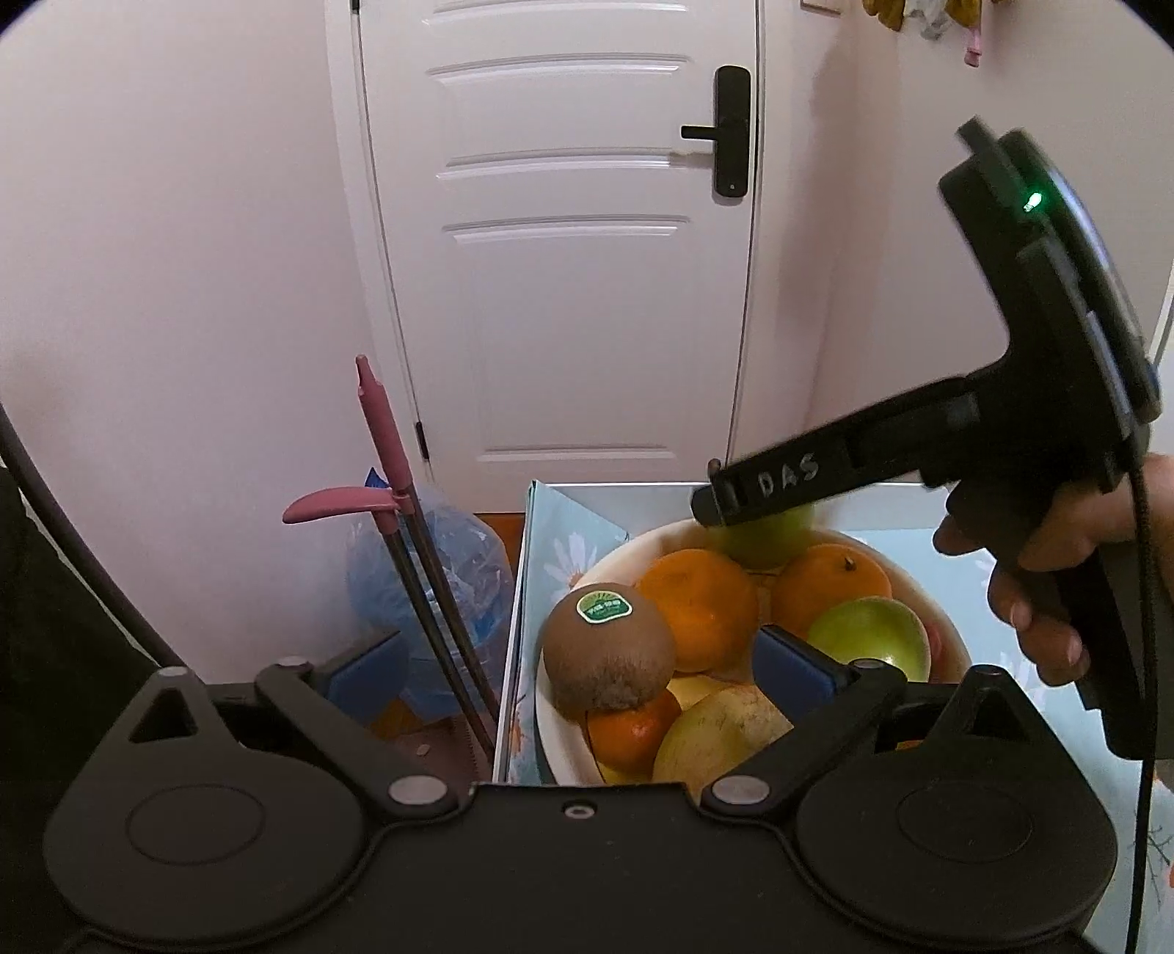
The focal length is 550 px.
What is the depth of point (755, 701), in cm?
17.4
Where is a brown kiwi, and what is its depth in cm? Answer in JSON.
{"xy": [609, 654], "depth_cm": 18.7}
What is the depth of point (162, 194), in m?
0.435
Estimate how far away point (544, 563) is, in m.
0.264
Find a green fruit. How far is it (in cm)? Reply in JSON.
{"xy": [874, 627], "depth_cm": 17.9}
